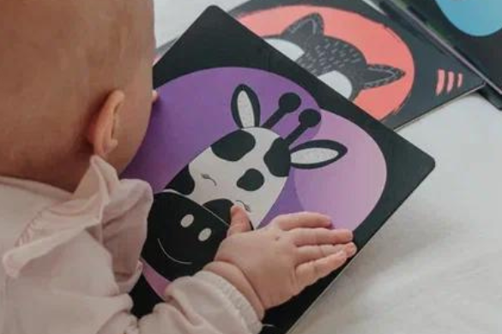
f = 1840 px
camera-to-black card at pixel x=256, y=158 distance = 0.955 m
